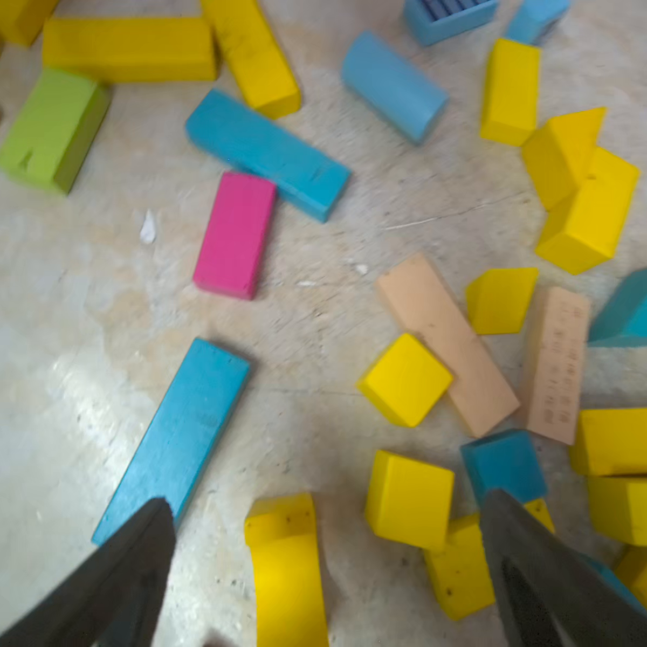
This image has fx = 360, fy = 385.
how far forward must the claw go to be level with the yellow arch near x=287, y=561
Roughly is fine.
3 centimeters

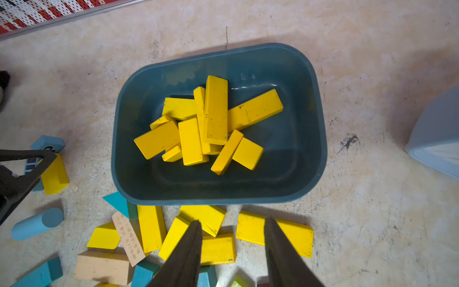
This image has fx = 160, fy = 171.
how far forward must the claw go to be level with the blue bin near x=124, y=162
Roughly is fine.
11 centimeters

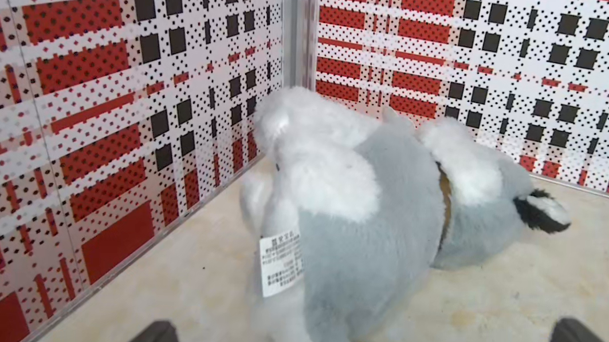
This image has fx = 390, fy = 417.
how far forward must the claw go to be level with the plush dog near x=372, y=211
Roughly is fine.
11 centimeters

